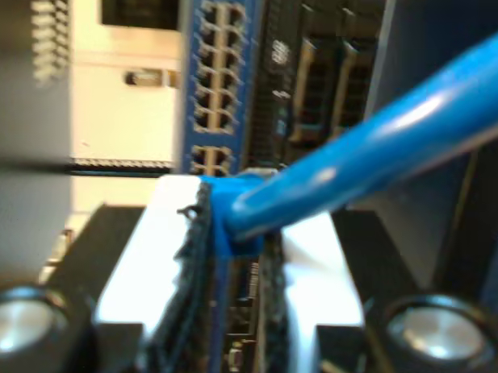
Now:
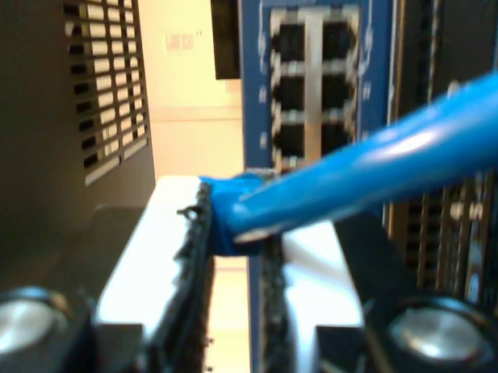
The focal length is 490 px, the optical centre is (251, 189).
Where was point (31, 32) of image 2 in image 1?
out of view
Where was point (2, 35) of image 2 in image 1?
out of view
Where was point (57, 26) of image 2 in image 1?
out of view
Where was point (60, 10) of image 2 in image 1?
out of view
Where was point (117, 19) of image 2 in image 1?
out of view
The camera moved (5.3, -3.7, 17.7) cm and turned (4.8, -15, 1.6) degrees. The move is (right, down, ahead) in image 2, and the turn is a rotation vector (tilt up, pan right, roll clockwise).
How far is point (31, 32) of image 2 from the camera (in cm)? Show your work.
In image 1: out of view, so can't triangulate
Estimated depth ≈ 34.3 cm
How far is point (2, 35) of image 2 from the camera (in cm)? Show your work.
In image 1: out of view, so can't triangulate
Estimated depth ≈ 30.9 cm
